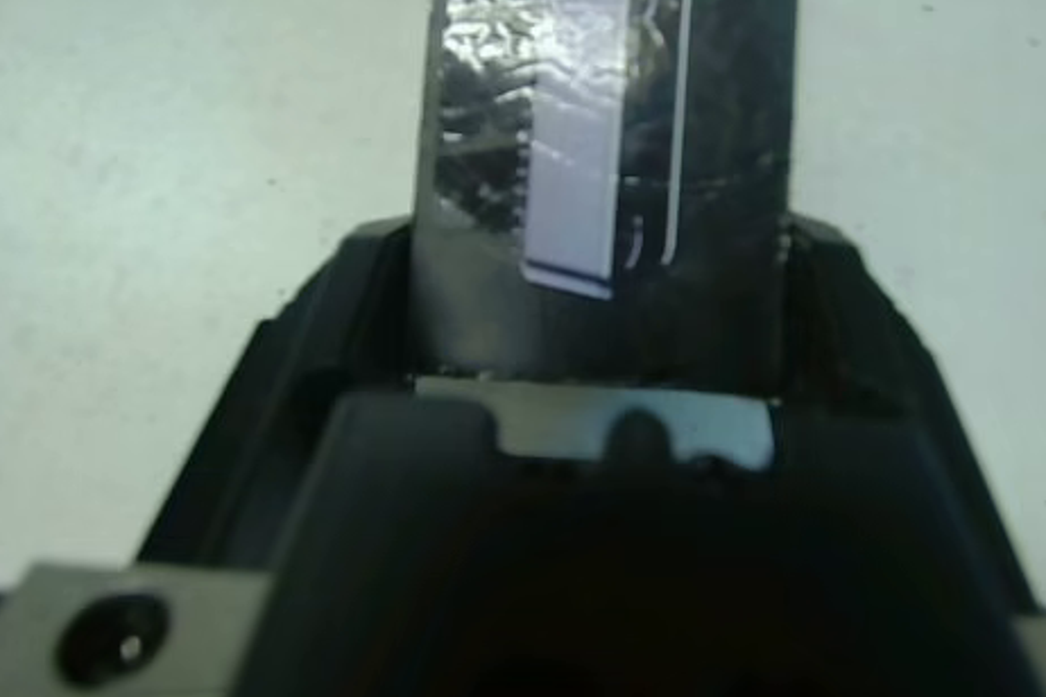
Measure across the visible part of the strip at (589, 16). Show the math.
True span ≈ 1.3 cm
Edges: (541, 13), (629, 19)
Span in the image = √((629 − 541)² + (19 − 13)²) = 88 px
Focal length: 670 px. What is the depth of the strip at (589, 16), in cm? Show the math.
Distance from the camera = focal length × true span / span in the image = 670 × 1.3 / 88 = 9.9 cm
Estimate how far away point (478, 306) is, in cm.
9.6
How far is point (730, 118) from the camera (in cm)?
10.3
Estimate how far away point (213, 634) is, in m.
0.045
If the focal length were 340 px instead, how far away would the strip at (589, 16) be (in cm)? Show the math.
Distance from the camera = focal length × true span / span in the image = 340 × 1.3 / 88 = 5.0 cm
